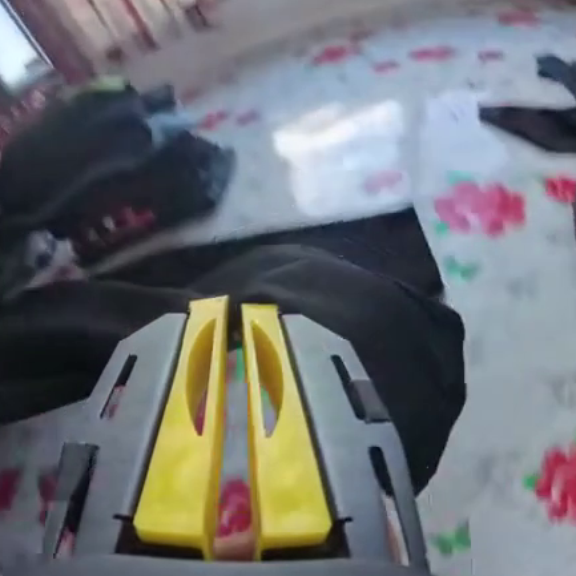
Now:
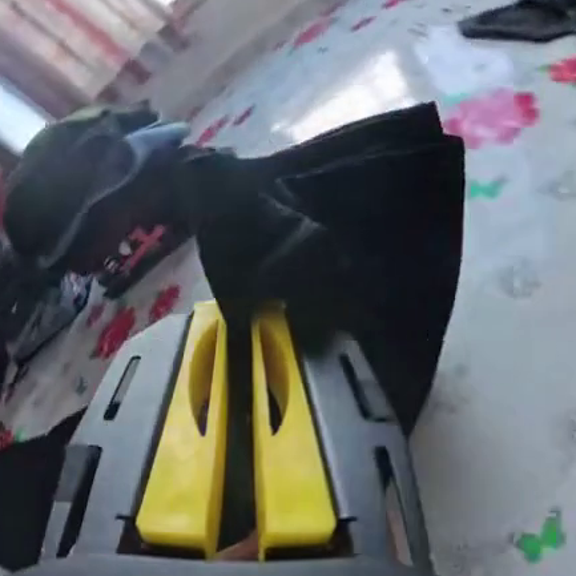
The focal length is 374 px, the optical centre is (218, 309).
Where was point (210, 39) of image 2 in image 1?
[231, 27]
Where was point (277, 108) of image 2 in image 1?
[285, 122]
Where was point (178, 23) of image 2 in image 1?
[208, 5]
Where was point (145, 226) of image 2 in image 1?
[135, 207]
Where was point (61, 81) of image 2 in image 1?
[71, 28]
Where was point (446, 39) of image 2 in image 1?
[460, 113]
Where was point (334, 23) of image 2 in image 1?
[358, 53]
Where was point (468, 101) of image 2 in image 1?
[466, 184]
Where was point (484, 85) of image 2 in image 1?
[482, 173]
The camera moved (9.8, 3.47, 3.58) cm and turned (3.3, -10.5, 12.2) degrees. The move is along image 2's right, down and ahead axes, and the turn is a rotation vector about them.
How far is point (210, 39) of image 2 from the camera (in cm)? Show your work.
In image 1: (231, 27)
Lens distortion: too large to triangulate
Depth: about 156.4 cm
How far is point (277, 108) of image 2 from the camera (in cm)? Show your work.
In image 1: (285, 122)
Lens distortion: too large to triangulate
Depth: about 99.8 cm
